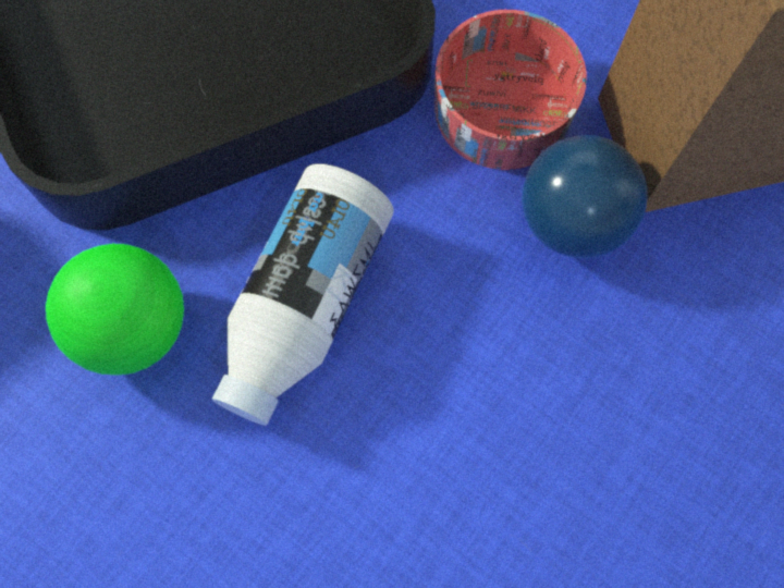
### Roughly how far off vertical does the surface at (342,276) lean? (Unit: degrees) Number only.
40

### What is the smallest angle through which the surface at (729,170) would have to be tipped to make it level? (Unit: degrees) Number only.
90

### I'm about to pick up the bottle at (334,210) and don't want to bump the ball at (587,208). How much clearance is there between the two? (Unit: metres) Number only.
0.069

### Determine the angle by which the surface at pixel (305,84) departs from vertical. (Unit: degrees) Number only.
90

